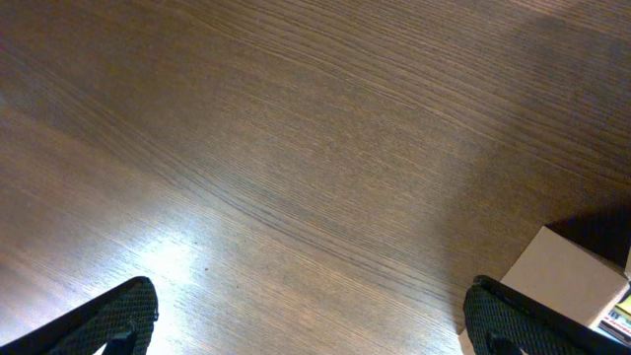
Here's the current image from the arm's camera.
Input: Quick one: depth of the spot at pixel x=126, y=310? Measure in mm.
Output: approx. 80 mm
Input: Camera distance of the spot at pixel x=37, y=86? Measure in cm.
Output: approx. 38.2 cm
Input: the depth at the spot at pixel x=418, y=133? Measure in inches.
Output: approx. 11.4 in
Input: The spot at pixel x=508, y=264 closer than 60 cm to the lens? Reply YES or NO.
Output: YES
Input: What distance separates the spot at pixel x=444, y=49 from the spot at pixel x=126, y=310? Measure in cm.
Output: approx. 28.9 cm
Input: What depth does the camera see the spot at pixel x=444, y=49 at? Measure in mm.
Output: approx. 275 mm
